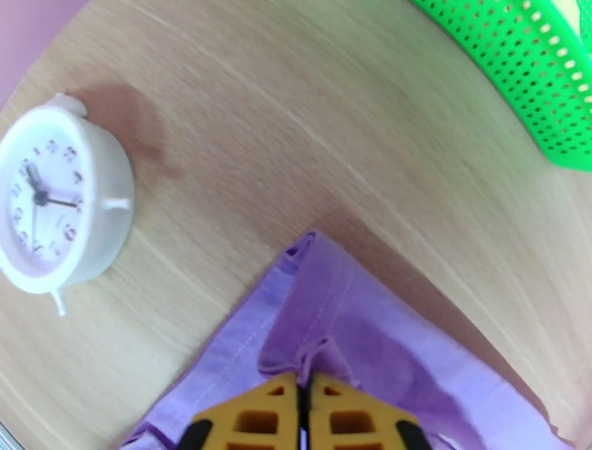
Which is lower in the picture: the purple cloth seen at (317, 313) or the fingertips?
The fingertips.
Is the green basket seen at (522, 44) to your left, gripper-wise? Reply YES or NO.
NO.
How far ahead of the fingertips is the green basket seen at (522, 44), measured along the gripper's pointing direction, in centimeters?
7.6 cm.
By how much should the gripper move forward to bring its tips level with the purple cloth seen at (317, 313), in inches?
2.3 in.
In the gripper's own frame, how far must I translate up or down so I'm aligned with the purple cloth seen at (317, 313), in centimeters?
2.2 cm down.
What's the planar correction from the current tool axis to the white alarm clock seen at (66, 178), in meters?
0.108 m to the left, 0.056 m up.
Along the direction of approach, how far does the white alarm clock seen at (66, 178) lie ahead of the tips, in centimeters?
4.9 cm.
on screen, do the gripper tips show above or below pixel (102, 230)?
Below.
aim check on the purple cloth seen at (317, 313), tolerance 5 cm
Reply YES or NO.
YES.
